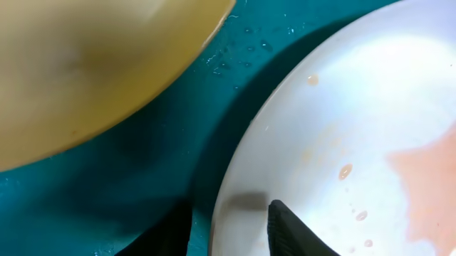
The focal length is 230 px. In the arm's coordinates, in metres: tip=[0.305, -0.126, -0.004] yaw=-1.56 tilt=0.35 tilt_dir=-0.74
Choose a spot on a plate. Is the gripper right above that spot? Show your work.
Plate: at (345, 150)
Spot straight below the gripper: (226, 210)
Error right in the picture ≈ 0.055 m
Error up in the picture ≈ 0.021 m
Picture right, in the arm's axes = (cos(yaw), sin(yaw)) = (cos(-1.56), sin(-1.56)) = (0.011, -1.000)
Picture up, in the arm's axes = (-sin(yaw), cos(yaw)) = (1.000, 0.011)
Move = error right × picture right + error up × picture up = 0.055 × (0.011, -1.000) + 0.021 × (1.000, 0.011) = (0.022, -0.055) m
New position = tip + move = (0.305, -0.126) + (0.022, -0.055) = (0.327, -0.181) m
Distance to move = √(0.022² + (-0.055)²) = 0.059 m
Lined up (within 0.02 m)? 0.059 ≥ 0.02, so no
